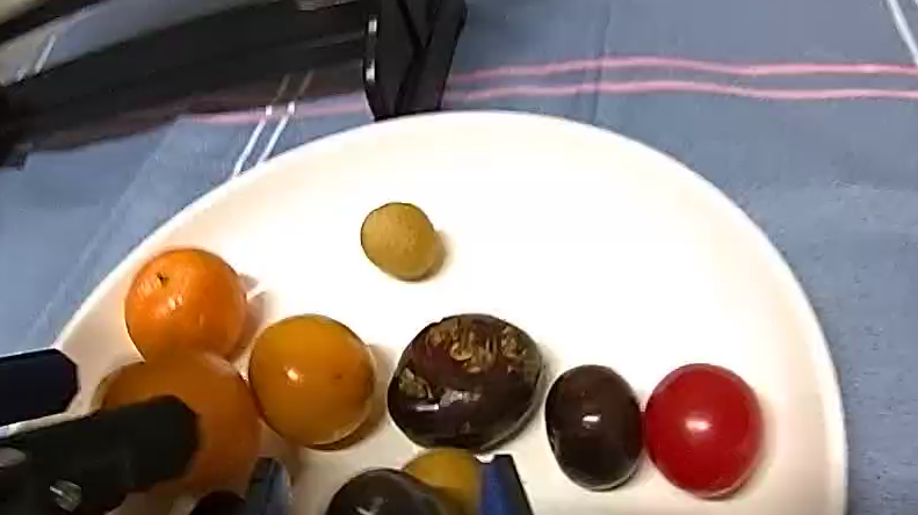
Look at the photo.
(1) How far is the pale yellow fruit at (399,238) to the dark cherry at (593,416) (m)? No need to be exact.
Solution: approximately 0.10 metres
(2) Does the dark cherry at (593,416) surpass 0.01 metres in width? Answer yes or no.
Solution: yes
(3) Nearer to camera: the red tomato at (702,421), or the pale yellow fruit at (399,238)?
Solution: the red tomato
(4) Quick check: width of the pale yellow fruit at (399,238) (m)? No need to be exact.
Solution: approximately 0.03 metres
